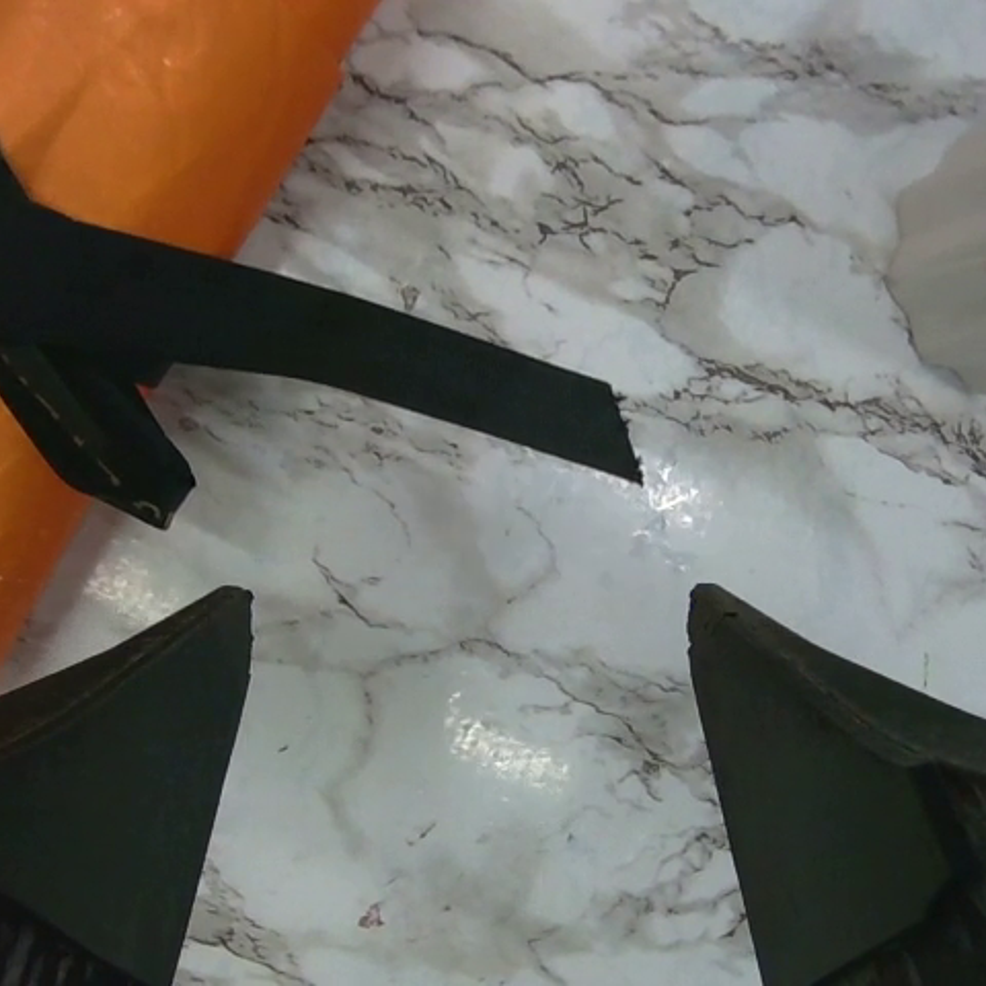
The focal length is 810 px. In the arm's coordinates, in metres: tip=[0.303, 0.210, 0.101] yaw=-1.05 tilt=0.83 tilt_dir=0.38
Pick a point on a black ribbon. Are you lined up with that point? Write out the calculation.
Black ribbon: pixel (70, 309)
Spot straight below the gripper: (433, 549)
Gap right in the image ≈ -0.076 m
Gap up in the image ≈ 0.057 m
Image right, in the arm's axes = (cos(yaw), sin(yaw)) = (cos(-1.05), sin(-1.05)) = (0.498, -0.867)
Image up, in the arm's axes = (-sin(yaw), cos(yaw)) = (0.867, 0.498)
Move = gap right * image right + gap up * image up = -0.076 * (0.498, -0.867) + 0.057 * (0.867, 0.498) = (0.012, 0.094) m
New position = tip + move = (0.303, 0.210) + (0.012, 0.094) = (0.315, 0.304) m
Length of the move = sqrt(0.012^2 + 0.094^2) = 0.095 m
Lined up (within 0.02 m)? 0.095 >= 0.02, so no
